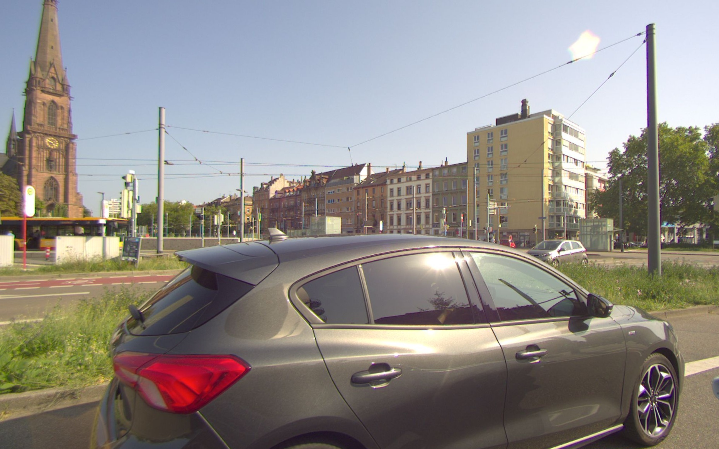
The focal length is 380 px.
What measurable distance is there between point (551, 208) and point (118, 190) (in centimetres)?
6981

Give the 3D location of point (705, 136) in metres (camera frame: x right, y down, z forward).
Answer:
(57.21, -14.01, 62.68)

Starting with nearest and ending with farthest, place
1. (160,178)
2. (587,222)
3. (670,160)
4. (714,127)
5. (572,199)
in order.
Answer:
(160,178) → (587,222) → (670,160) → (714,127) → (572,199)

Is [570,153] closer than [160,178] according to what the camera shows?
No

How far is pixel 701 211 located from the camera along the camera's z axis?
60.0m

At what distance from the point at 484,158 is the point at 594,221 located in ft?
94.2

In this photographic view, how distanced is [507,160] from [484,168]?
5.05 metres

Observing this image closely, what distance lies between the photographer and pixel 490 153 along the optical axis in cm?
7533

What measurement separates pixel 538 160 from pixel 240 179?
2245 inches

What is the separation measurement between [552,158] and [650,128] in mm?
66937

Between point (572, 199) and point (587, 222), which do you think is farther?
point (572, 199)

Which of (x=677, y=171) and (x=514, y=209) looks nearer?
(x=677, y=171)

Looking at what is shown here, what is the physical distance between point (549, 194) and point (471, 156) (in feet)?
54.4

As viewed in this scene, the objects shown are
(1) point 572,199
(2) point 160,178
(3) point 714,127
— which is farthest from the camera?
(1) point 572,199

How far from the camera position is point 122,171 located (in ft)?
64.3

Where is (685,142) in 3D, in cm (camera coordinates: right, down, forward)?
(4911, -1182, 5709)

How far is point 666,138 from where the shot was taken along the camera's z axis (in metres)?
57.2

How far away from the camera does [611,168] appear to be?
66.8 m

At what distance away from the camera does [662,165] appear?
58.0m

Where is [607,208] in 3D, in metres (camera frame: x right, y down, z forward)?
(41.42, -2.52, 63.37)

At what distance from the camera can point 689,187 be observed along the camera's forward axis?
192 ft

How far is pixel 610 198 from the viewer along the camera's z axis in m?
65.2

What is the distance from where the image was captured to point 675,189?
59424 mm
